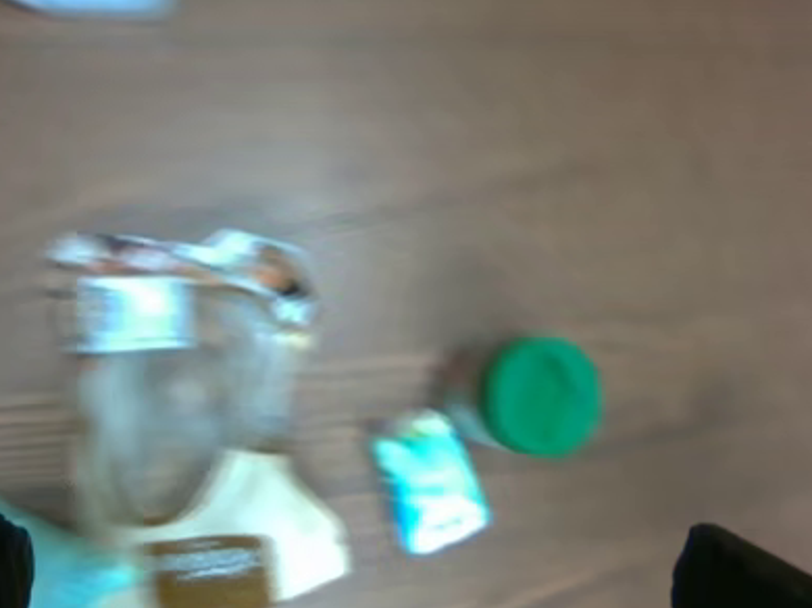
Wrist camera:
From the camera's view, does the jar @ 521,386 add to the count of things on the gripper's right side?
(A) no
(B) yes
(B)
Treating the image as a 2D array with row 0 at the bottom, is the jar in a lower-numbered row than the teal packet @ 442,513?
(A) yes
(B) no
(B)
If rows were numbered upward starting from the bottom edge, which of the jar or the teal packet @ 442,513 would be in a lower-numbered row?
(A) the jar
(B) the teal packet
(B)
